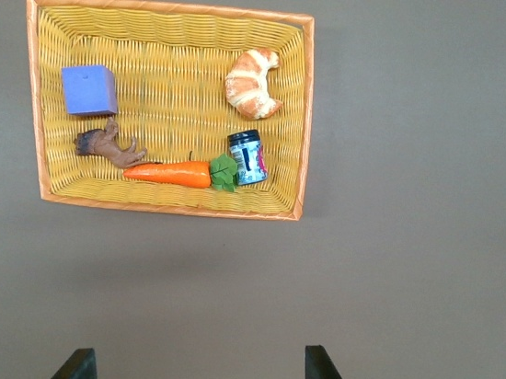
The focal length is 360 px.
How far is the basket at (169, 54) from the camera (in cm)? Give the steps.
True span: about 39.2 cm
Edges: (33, 98), (311, 118)
Apparent span = sqrt((311 - 33)^2 + (118 - 98)^2) = 279 px
Distance from the camera = focal length * true span / apparent span = 360 * 39.2 / 279 = 50.6 cm
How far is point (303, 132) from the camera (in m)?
0.515
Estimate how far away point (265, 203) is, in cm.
56.1
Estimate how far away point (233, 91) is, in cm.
51.6
